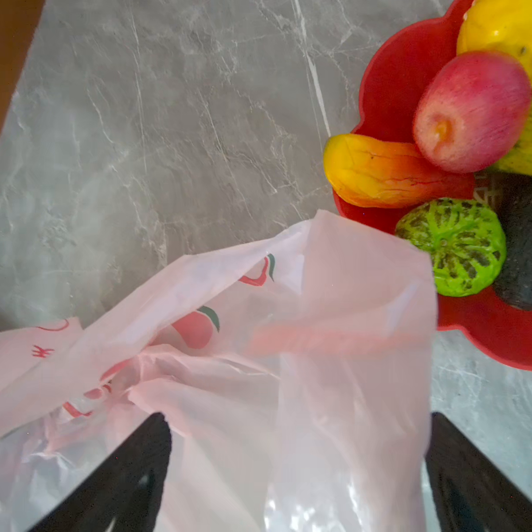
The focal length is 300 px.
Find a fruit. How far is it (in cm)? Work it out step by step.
Position in the image: (472, 110)
Opposite edges: (428, 84), (518, 138)
Apparent span = √((518 − 428)² + (138 − 84)²) = 105 px
Actual span ≈ 5.8 cm
Distance = focal length × actual span ÷ apparent span = 300 × 5.8 ÷ 105 = 16.6 cm
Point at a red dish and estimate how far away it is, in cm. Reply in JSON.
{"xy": [530, 336], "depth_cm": 20.6}
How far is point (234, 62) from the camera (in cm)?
32.5
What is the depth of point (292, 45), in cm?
30.6
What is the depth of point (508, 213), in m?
0.21
